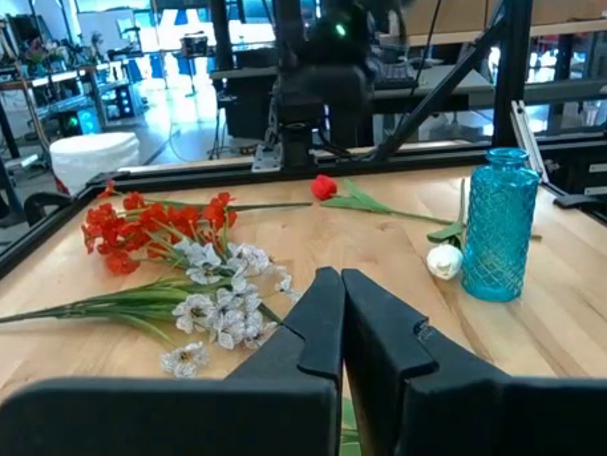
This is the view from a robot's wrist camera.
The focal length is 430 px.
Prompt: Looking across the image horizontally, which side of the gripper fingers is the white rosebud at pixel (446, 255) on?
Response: right

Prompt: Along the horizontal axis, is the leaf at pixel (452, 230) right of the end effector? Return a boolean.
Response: true

